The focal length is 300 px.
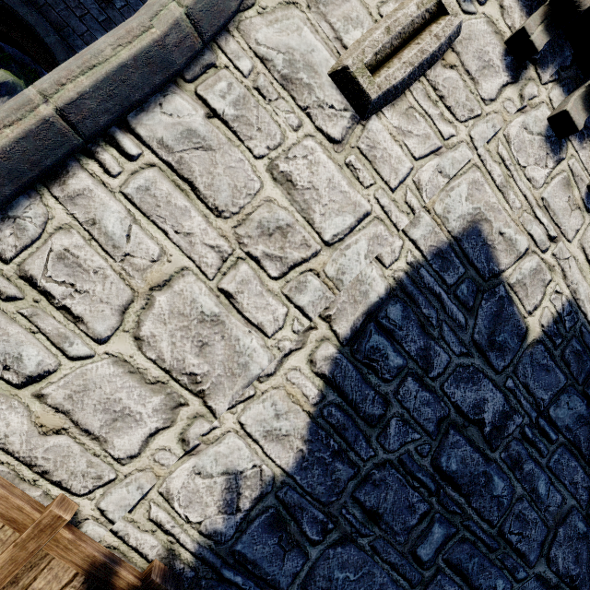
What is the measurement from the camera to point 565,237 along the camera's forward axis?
3.62 meters

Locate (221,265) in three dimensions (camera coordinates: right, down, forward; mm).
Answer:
(-631, -258, 2541)

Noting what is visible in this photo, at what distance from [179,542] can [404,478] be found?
2.24 meters

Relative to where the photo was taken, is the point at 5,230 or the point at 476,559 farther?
the point at 476,559

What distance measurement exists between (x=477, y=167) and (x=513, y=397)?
2694 millimetres

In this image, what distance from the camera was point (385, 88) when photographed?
275 cm

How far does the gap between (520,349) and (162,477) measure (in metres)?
4.02

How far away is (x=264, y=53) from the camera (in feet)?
8.46

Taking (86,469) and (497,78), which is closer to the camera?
(86,469)

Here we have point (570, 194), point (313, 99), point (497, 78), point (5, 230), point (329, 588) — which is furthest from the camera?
point (570, 194)

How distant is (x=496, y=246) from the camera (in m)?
3.35

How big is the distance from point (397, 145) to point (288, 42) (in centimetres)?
136

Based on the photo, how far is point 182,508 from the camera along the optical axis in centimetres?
255

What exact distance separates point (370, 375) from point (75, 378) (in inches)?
101

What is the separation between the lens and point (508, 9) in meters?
3.25

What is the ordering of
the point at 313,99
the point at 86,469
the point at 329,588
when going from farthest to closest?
the point at 329,588 > the point at 313,99 > the point at 86,469

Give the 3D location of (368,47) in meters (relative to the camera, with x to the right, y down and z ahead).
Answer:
(0.67, -2.26, 2.69)

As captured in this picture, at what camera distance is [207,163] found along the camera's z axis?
8.16 ft

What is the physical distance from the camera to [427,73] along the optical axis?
9.88 ft

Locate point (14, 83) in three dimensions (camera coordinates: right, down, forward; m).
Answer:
(-12.27, -9.24, 12.89)

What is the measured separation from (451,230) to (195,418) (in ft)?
10.3

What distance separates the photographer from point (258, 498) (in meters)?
2.72

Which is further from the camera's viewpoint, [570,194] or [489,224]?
[570,194]
